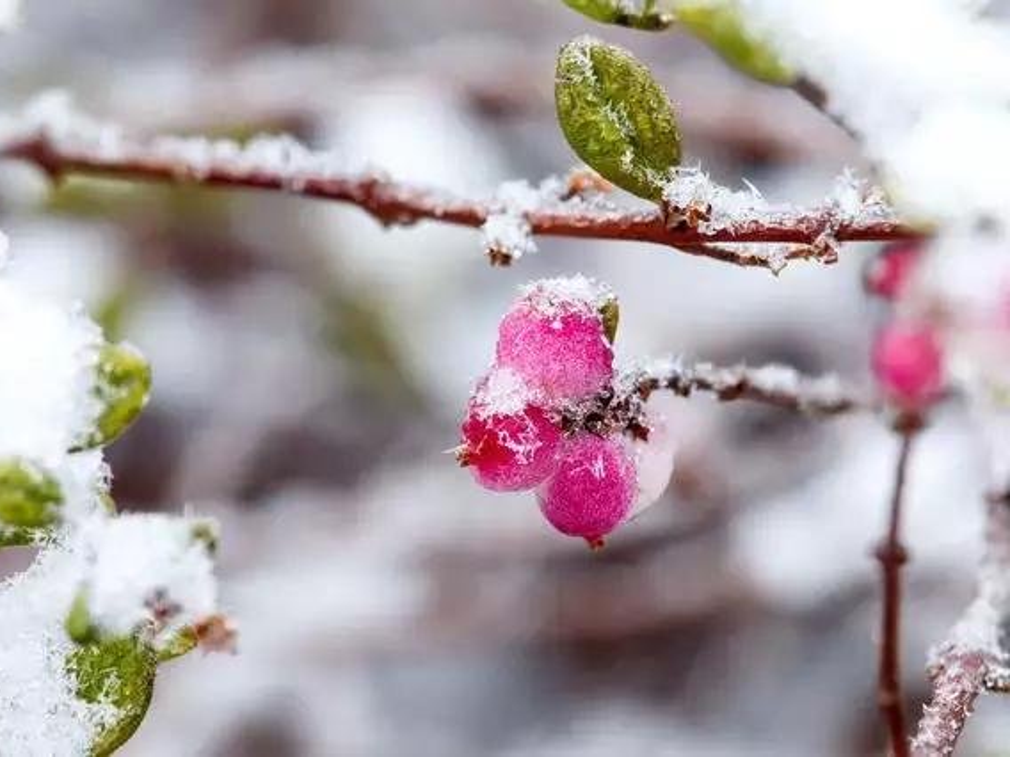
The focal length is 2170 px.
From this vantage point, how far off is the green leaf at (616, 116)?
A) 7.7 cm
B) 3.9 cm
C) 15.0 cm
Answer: C)
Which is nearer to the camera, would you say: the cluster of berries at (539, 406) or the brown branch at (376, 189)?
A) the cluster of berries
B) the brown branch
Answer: A)
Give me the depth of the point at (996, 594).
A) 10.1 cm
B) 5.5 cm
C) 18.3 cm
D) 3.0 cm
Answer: C)
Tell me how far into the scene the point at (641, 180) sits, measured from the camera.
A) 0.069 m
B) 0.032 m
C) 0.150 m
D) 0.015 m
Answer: C)
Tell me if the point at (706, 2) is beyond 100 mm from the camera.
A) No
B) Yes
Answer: B)
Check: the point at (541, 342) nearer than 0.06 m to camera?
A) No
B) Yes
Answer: A)
